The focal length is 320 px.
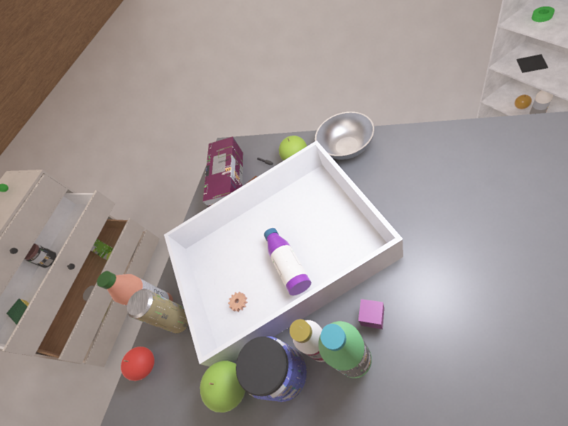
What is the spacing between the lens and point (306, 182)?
2.497 feet

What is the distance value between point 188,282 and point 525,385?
58.9cm

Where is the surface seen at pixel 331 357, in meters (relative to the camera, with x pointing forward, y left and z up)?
(0.418, -0.062, -0.187)

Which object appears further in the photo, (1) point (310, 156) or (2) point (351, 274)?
(1) point (310, 156)

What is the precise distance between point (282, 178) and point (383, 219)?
267 mm

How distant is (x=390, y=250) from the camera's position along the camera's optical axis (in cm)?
55.4

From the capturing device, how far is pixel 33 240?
1.462m

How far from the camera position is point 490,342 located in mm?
492

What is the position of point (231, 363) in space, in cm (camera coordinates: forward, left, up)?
(55.5, 9.1, -25.8)

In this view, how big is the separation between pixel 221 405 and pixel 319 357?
173mm

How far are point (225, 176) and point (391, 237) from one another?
0.406 metres

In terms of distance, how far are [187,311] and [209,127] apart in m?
2.020

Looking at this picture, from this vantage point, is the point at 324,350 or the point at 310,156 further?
the point at 310,156

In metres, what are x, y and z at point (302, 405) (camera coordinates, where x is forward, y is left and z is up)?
(0.529, -0.030, -0.315)

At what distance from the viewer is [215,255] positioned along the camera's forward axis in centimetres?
73.7

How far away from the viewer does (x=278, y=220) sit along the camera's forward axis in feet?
2.397

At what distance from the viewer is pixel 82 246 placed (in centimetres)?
147.4

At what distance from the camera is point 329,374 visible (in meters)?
0.540

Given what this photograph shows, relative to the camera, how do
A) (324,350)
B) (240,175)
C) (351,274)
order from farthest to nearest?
1. (240,175)
2. (351,274)
3. (324,350)

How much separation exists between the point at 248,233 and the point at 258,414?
35.4 centimetres

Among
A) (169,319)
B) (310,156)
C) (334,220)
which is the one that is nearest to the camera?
(169,319)

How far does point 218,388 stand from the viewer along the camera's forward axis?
51.6cm
